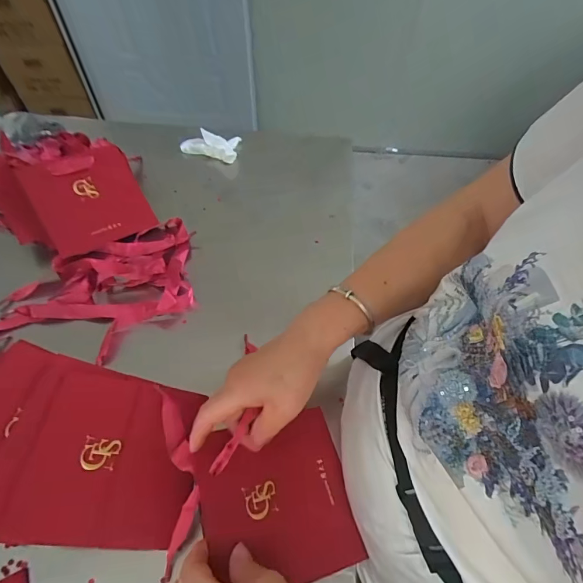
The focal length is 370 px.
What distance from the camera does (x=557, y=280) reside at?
0.174 m

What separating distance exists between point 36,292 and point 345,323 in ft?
1.412

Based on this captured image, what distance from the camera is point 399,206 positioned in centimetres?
66.0

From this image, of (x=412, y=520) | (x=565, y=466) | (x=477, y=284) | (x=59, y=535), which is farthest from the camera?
(x=59, y=535)

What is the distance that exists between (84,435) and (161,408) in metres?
0.068

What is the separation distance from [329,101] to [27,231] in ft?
1.502

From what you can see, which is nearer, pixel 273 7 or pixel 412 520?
pixel 412 520

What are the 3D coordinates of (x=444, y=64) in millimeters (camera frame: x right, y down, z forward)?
(196, -291, 467)

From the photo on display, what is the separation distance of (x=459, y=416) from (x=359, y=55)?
15.41 inches

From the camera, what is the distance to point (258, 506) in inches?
12.83

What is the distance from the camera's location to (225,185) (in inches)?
26.25

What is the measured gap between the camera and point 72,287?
0.497 m

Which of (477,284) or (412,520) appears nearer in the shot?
(477,284)

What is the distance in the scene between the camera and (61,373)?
0.364m

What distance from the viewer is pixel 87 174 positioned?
0.545m

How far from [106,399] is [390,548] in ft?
0.930

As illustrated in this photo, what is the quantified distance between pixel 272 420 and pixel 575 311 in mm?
229

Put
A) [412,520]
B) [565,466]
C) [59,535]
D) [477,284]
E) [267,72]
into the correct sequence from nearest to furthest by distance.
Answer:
[565,466]
[477,284]
[412,520]
[59,535]
[267,72]

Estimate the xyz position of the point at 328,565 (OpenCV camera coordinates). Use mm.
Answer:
(32, 236, 313)

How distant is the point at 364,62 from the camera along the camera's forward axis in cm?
42.7

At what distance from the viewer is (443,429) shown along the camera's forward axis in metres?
0.231

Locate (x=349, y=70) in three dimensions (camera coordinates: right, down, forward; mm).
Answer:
(69, -261, 432)

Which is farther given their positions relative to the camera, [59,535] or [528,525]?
[59,535]
